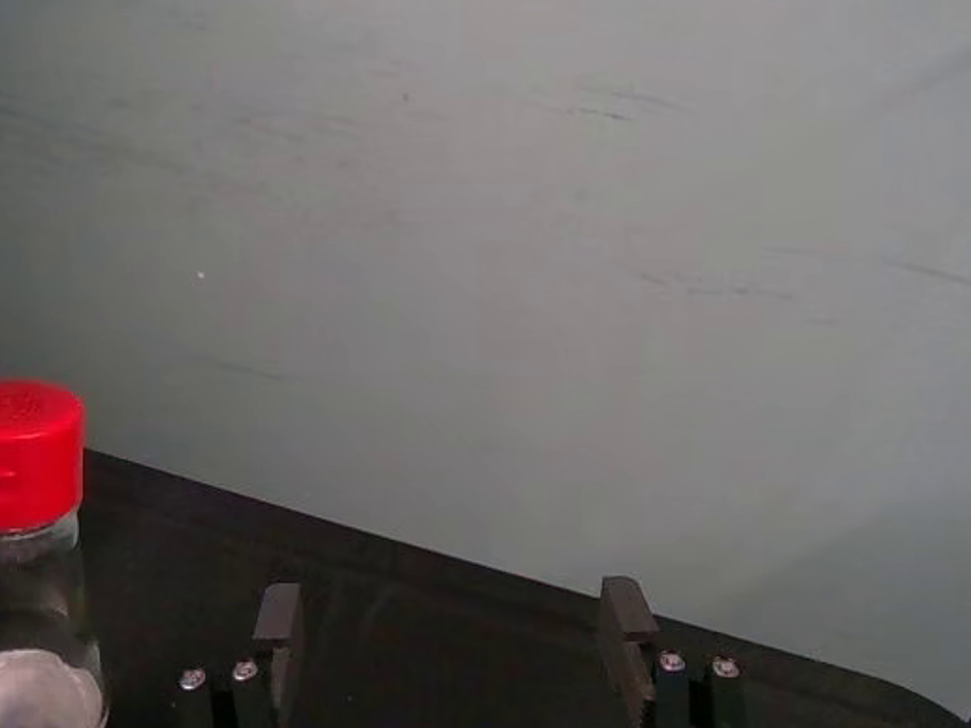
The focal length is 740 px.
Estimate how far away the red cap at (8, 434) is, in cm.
15.9
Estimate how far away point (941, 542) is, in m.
0.670
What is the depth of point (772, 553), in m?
0.708
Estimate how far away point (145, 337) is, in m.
0.792
